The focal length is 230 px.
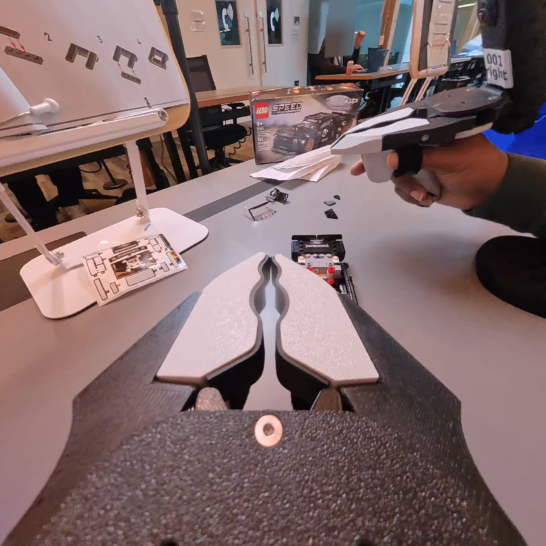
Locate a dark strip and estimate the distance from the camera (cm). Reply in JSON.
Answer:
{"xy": [224, 204], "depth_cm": 44.8}

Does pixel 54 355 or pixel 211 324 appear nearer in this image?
pixel 211 324

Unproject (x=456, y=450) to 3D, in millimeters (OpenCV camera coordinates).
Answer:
(40, 39, 50)

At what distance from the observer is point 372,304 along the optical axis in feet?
0.807

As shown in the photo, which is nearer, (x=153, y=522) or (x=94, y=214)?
(x=153, y=522)

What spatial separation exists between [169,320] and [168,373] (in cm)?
2.2

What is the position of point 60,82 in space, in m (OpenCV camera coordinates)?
(-0.193, -0.173, 0.208)

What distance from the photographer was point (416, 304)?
244mm

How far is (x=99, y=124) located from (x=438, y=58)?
1.257 m

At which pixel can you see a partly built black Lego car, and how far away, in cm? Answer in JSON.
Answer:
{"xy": [320, 257], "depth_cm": 27.2}

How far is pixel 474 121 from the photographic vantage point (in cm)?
19.8

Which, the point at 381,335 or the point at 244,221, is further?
the point at 244,221

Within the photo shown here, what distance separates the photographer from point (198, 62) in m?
2.133

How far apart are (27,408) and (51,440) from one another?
0.043 m

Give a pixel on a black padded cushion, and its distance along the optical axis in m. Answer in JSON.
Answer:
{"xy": [514, 272], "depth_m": 0.244}

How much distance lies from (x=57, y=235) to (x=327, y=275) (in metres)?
0.457

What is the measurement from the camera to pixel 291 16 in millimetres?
4636

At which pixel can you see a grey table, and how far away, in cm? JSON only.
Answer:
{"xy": [399, 295], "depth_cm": 25.3}

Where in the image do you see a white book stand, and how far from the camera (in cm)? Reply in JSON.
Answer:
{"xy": [182, 226], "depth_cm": 38.5}

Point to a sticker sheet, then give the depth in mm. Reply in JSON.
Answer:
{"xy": [133, 266], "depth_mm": 297}

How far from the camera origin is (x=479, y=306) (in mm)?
237

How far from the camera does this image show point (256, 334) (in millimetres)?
76

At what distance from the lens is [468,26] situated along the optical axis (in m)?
4.110
